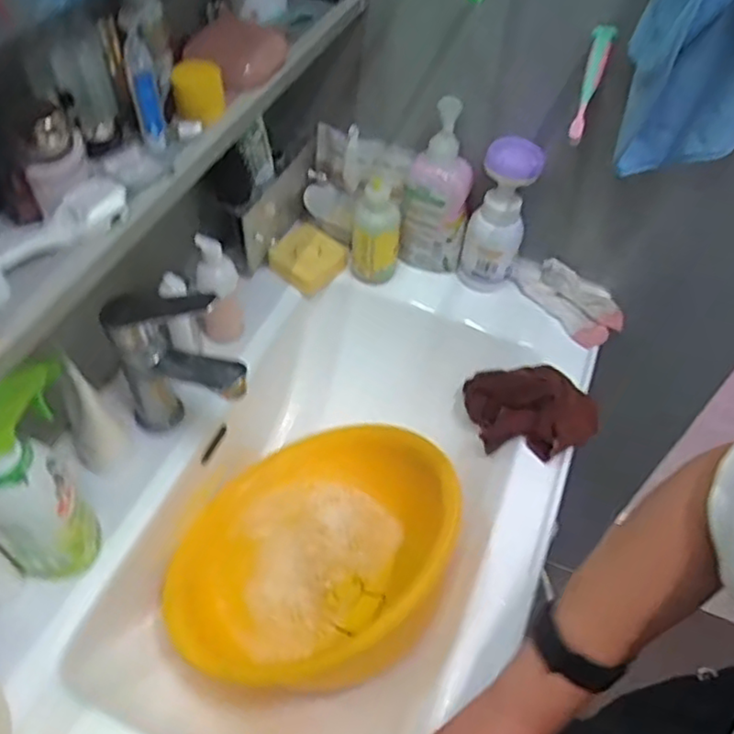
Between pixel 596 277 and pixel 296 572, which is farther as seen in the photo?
pixel 596 277

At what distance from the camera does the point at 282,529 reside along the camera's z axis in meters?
0.766

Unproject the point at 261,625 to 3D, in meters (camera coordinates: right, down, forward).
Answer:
(-0.110, 0.271, 0.698)

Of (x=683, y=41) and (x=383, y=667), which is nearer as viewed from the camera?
(x=683, y=41)

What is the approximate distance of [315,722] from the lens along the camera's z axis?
651 millimetres

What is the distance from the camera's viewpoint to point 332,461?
796mm

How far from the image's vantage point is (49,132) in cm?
44.2

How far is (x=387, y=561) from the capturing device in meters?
0.743

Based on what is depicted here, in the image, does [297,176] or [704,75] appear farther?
[297,176]

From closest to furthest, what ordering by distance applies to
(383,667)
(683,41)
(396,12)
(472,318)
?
(683,41), (383,667), (396,12), (472,318)

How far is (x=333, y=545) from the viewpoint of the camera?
2.514 feet

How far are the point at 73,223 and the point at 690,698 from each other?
1.670ft

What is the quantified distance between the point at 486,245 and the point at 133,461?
1.589ft

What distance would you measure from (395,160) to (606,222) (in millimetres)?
280

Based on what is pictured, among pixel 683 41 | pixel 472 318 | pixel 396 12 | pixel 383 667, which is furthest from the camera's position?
pixel 472 318

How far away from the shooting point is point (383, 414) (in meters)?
0.984

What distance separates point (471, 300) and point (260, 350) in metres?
0.317

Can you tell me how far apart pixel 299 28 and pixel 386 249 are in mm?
265

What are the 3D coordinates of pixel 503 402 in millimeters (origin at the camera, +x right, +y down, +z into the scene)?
(162, 42, 791)

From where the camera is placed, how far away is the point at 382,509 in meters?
0.781

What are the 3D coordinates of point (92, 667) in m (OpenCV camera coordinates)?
(-0.247, 0.270, 0.596)

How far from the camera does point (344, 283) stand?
2.933ft

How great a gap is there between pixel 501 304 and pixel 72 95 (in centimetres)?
55.8
